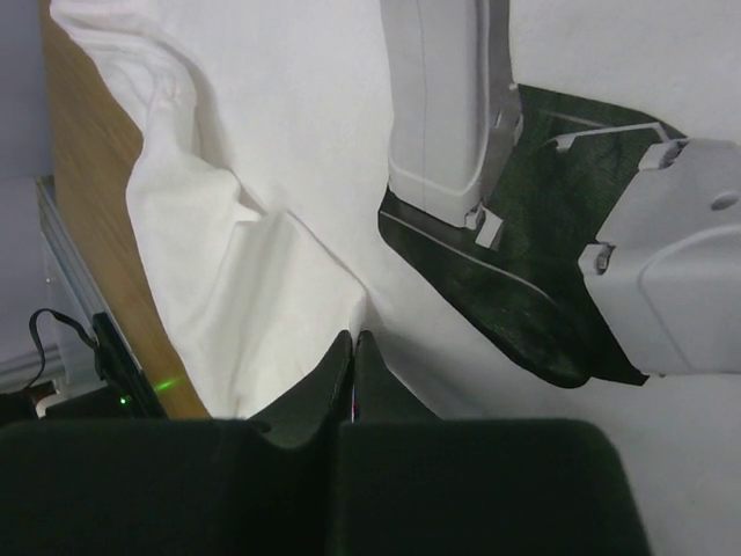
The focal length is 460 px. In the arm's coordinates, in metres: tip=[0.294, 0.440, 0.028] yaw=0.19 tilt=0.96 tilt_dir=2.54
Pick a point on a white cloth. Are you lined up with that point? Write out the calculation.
White cloth: pixel (269, 93)
Spot straight below the gripper: (370, 334)
Gap right in the picture ≈ -0.048 m
Gap up in the picture ≈ 0.082 m
Picture right, in the arm's axes = (cos(yaw), sin(yaw)) = (cos(0.19), sin(0.19)) = (0.982, 0.189)
Picture up, in the arm's axes = (-sin(yaw), cos(yaw)) = (-0.189, 0.982)
Move = gap right × picture right + gap up × picture up = -0.048 × (0.982, 0.189) + 0.082 × (-0.189, 0.982) = (-0.063, 0.071) m
Target = tip + move = (0.294, 0.440) + (-0.063, 0.071) = (0.231, 0.511) m
Distance to move = √((-0.063)² + 0.071²) = 0.095 m
Lined up (within 0.02 m)? 0.095 ≥ 0.02, so no
